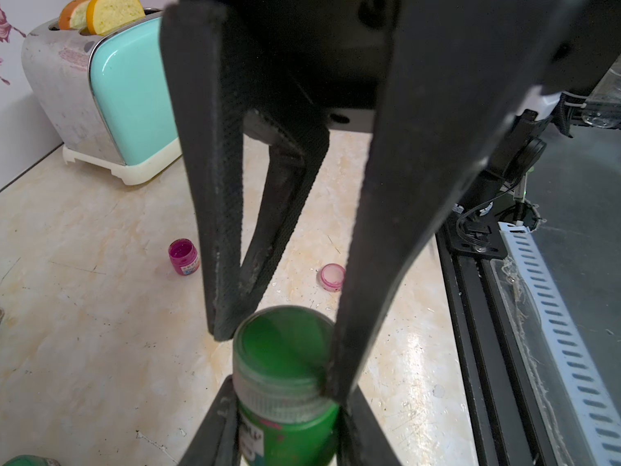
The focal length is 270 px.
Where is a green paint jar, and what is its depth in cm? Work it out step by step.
Position in the image: (288, 446)
Opposite edges: (237, 399), (322, 392)
Size in the image = √((322 - 237)² + (399 - 392)²) = 85 px
Actual size ≈ 2.3 cm
Distance = focal length · actual size / size in the image = 270 · 2.3 / 85 = 7.3 cm
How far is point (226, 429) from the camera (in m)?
0.067
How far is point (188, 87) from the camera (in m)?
0.063
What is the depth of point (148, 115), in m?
0.435
